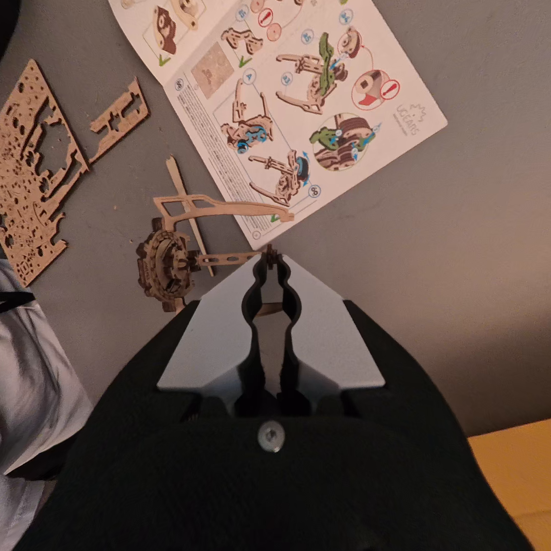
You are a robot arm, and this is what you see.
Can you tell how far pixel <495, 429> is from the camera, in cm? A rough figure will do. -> 14
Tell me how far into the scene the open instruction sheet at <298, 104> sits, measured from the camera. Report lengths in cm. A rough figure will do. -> 16
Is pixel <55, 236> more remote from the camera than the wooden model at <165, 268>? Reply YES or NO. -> YES.
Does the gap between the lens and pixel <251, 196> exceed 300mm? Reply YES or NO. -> NO.
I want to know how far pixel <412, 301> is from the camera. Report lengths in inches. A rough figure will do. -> 6
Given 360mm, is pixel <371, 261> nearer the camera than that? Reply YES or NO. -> YES.
